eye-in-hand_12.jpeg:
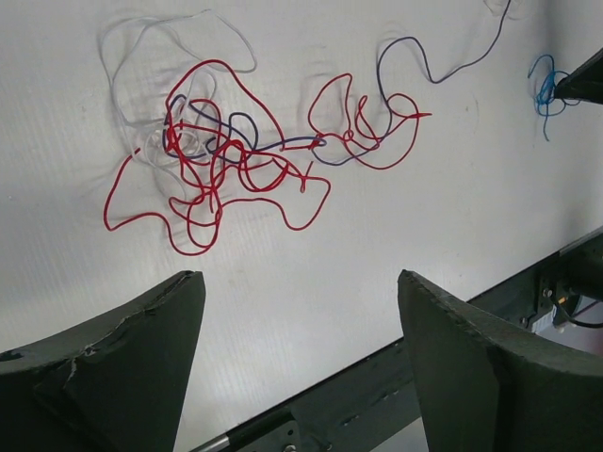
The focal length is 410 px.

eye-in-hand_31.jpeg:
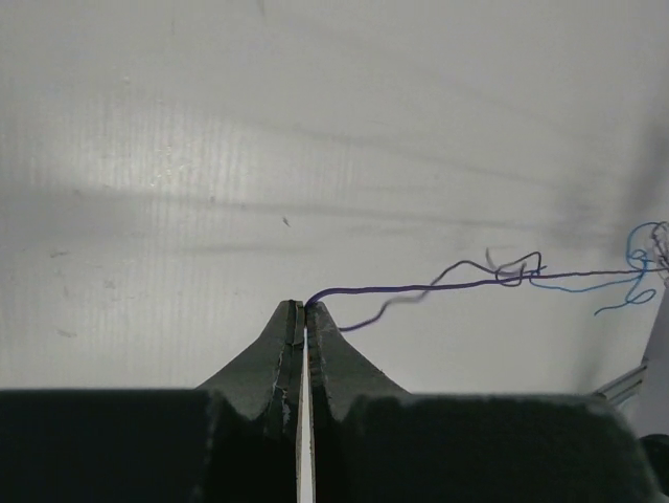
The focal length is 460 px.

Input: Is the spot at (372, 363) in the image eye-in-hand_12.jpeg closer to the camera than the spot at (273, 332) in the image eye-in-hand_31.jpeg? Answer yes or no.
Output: no
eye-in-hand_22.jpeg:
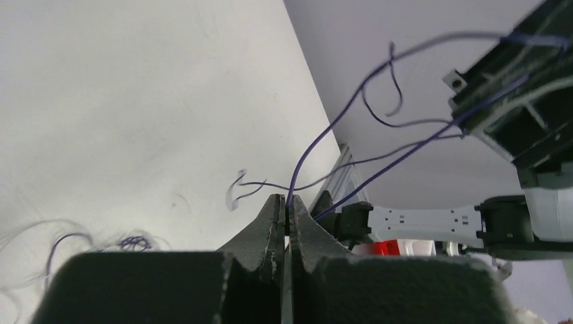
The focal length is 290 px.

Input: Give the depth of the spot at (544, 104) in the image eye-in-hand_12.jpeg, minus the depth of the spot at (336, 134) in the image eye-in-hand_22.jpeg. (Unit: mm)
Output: -418 mm
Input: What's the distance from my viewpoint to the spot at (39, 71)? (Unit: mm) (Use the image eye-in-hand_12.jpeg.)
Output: 239 mm
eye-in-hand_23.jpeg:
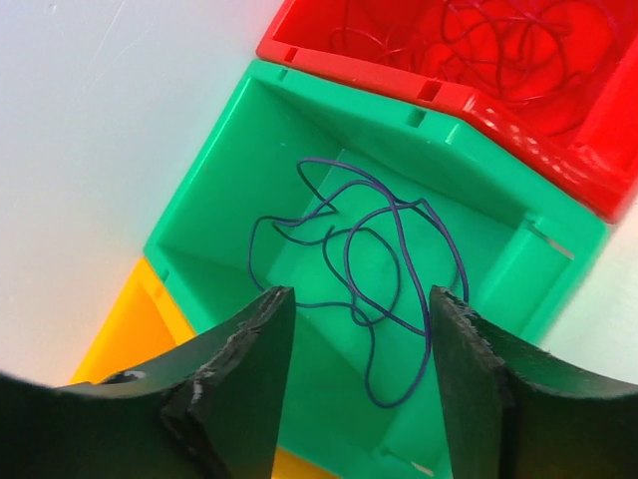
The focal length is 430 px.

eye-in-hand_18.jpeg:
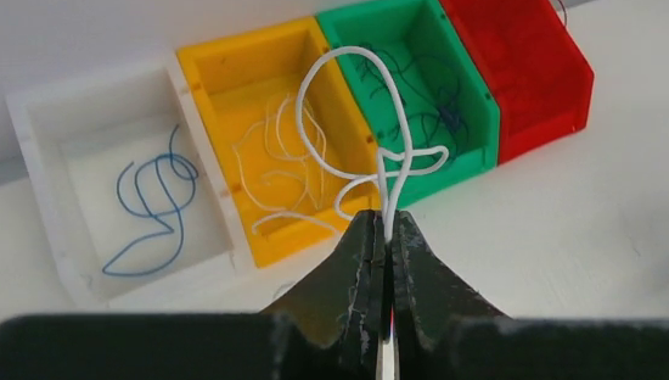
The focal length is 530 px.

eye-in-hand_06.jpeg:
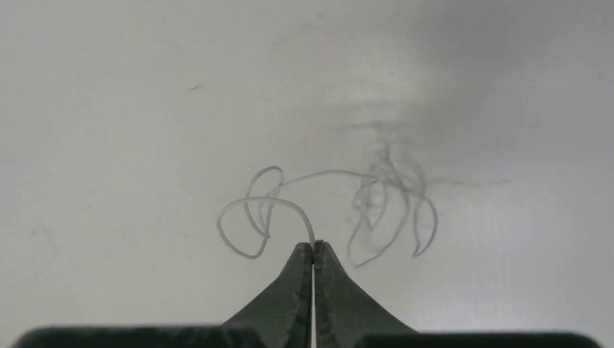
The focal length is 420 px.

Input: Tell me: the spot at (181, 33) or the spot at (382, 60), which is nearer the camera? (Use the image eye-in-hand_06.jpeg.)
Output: the spot at (382, 60)
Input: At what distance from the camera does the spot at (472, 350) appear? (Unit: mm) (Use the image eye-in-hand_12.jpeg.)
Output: 83 mm
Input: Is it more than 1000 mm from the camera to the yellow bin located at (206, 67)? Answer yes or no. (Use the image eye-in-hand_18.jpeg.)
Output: no
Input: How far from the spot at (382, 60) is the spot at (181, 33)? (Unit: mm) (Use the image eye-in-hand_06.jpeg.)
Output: 129 mm
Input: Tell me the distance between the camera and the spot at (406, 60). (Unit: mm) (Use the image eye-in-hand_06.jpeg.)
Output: 229 mm
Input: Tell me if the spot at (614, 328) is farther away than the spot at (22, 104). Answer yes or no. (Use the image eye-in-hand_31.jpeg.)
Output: yes
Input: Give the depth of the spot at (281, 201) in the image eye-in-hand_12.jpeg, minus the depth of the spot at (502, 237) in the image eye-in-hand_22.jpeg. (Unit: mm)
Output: -111 mm
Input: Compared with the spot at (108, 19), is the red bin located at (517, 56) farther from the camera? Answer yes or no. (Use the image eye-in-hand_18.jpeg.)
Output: yes
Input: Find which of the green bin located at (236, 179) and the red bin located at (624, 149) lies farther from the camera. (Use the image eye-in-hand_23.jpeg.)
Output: the green bin
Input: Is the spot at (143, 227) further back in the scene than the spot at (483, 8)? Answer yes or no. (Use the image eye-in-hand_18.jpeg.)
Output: no
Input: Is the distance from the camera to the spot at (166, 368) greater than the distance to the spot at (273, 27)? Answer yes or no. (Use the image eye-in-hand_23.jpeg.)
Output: no
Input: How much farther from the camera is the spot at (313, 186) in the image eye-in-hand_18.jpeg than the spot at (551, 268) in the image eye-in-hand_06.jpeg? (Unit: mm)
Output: 246 mm
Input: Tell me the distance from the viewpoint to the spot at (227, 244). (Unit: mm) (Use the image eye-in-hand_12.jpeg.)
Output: 330 mm
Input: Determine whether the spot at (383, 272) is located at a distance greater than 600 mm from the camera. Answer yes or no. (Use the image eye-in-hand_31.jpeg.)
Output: no
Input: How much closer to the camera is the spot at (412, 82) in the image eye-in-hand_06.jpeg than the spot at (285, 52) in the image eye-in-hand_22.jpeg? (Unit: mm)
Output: 448 mm
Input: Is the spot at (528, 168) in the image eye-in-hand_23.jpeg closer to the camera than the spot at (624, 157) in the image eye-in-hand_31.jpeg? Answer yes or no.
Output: yes
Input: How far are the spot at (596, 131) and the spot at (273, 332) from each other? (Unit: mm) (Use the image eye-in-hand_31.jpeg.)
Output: 512 mm
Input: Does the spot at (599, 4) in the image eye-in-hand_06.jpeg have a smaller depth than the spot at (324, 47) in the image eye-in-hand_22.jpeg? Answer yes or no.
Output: yes
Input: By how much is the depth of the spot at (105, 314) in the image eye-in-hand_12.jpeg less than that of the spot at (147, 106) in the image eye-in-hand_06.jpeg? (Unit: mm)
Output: 201 mm
